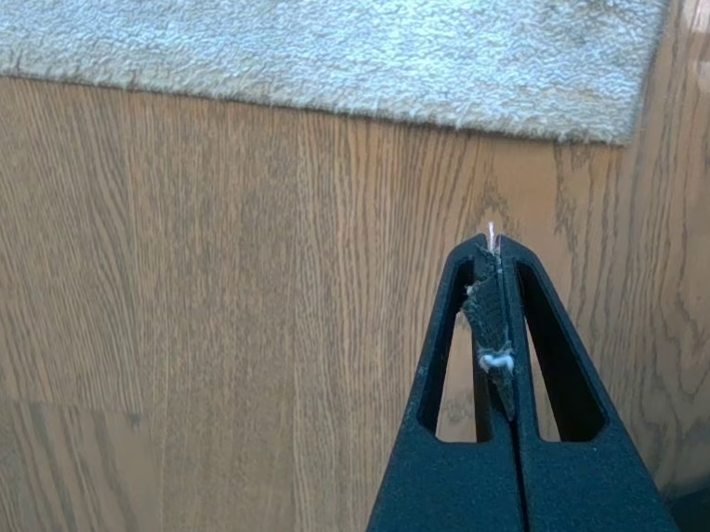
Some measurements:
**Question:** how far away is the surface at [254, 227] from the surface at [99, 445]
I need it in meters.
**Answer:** 0.274

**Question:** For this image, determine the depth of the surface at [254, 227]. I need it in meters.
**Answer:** 0.476

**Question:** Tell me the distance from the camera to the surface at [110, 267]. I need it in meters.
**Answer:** 0.511

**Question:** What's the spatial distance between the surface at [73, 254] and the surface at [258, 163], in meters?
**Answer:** 0.174

